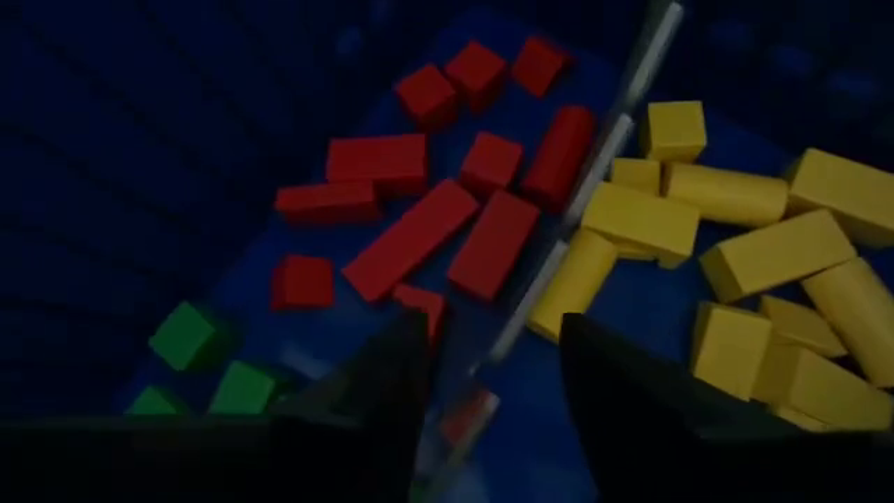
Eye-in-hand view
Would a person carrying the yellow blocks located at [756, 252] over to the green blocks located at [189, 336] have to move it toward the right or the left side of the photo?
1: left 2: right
1
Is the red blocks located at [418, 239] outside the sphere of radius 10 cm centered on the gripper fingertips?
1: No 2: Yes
2
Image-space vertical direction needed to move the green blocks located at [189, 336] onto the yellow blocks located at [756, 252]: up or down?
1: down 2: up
2
